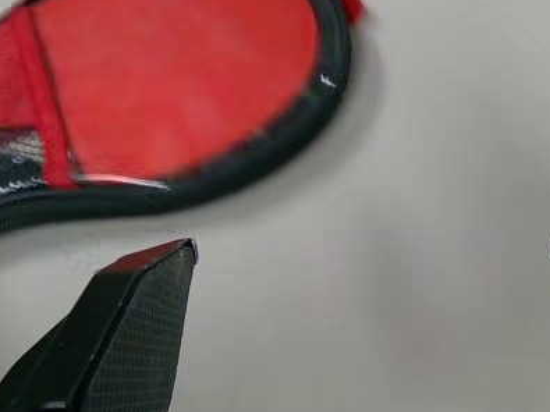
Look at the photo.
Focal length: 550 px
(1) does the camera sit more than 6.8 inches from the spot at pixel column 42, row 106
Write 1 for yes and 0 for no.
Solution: 1
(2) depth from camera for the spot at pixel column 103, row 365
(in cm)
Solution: about 6.5 centimetres
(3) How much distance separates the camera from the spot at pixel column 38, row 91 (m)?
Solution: about 0.252 metres
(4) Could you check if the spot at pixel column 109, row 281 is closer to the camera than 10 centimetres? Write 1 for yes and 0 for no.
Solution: 1
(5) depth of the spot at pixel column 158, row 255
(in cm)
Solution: about 9.0 centimetres
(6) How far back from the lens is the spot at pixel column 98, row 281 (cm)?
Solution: about 7.8 centimetres
